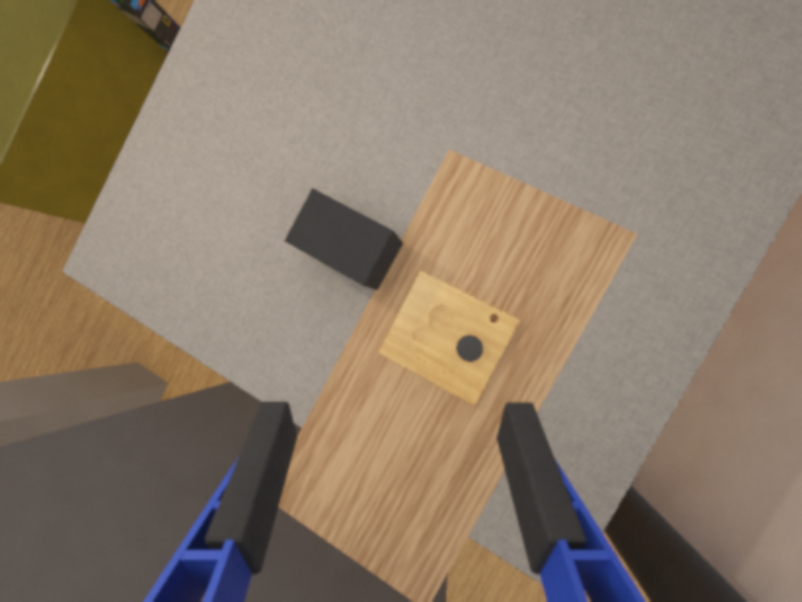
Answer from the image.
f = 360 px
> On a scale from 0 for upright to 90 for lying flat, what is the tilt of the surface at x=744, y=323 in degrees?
0
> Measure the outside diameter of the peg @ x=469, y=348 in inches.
1.2
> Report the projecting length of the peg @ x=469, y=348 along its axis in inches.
0.3
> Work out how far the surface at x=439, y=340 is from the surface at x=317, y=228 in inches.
7.3
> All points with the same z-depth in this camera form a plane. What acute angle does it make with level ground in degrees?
10
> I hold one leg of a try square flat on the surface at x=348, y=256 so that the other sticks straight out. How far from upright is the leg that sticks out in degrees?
0
